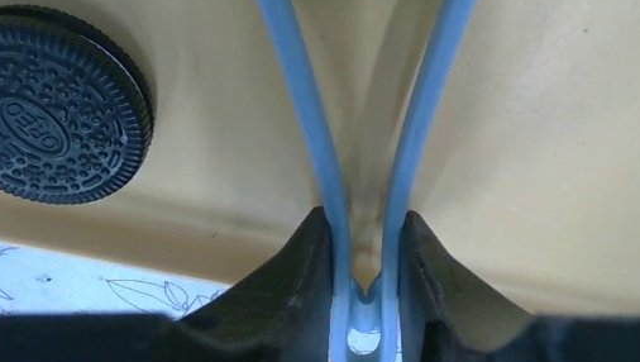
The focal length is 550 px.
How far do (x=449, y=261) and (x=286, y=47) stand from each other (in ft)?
0.18

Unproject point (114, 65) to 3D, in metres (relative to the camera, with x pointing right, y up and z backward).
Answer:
(-0.043, 0.024, -0.117)

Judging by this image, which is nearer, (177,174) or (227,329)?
(227,329)

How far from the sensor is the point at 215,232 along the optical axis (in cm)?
15.6

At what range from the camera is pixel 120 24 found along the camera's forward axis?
0.12 m

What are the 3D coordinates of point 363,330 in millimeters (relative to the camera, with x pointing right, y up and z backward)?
(13, -43, -160)

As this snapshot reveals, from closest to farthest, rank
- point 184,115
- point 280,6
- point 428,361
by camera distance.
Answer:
point 428,361, point 280,6, point 184,115

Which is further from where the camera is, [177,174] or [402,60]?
[177,174]

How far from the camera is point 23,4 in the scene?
117 mm

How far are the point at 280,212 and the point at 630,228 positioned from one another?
0.10 meters

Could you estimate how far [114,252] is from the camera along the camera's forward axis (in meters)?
0.16

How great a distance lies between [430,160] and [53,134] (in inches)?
3.45

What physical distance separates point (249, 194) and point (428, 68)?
59mm

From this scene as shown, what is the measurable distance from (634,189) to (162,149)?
0.412 feet

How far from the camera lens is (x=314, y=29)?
0.391 feet

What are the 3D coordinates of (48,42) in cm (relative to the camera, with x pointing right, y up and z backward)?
(-5.3, 2.7, -11.1)

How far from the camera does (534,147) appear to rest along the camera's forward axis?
136 mm

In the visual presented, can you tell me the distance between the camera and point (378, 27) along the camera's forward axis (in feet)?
0.39

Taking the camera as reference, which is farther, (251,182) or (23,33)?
(251,182)

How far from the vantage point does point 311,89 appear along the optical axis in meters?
0.12

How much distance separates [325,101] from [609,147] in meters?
0.07

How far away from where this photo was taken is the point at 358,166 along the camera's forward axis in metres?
0.14

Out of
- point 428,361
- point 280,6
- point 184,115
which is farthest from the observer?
point 184,115
